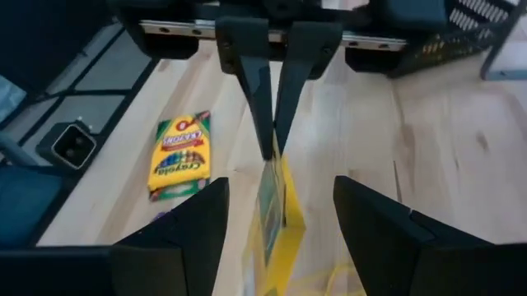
- lateral offset of the black basket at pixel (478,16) from the gripper fingers?
- 0.260 m to the right.
- Would moving the gripper 0.16 m in its pointing direction leave it still before the black basket?
- Yes.
